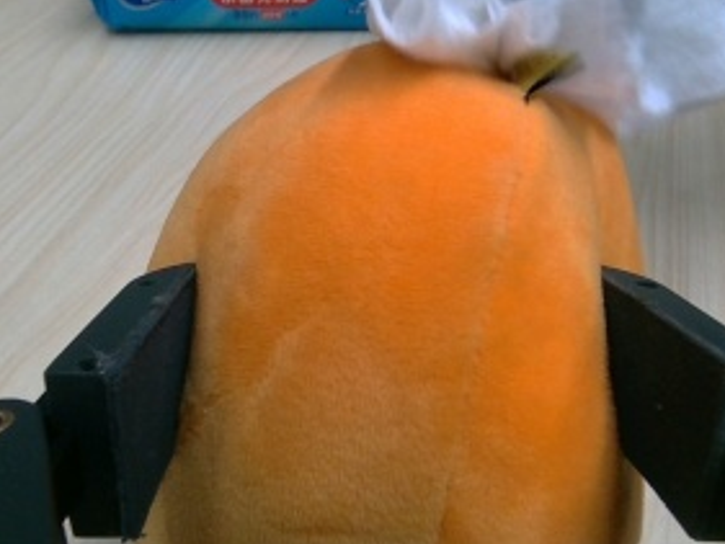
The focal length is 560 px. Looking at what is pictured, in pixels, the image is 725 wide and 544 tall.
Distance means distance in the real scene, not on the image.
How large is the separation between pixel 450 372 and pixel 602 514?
31mm

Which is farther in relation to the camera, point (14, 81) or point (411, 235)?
point (14, 81)

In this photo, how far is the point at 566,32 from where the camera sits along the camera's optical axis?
0.328ft

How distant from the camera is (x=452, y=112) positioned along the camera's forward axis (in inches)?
3.11

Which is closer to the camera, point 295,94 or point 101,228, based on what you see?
point 295,94

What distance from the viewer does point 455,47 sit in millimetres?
84

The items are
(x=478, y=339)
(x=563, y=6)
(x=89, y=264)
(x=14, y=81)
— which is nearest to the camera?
(x=478, y=339)

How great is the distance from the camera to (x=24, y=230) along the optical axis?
0.217m

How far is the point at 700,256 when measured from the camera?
0.227m

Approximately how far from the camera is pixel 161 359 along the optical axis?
7.4 cm

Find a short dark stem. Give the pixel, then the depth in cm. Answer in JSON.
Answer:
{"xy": [540, 73], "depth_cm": 10.2}

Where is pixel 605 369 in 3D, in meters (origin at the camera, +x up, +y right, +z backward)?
(-0.014, 0.036, -0.084)

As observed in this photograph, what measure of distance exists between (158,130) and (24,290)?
0.100 meters

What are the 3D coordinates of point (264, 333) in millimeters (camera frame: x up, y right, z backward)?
(-8, -13, -75)

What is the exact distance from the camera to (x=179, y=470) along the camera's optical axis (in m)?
0.080

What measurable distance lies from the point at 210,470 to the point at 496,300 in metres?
0.044

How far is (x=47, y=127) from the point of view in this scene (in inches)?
10.10
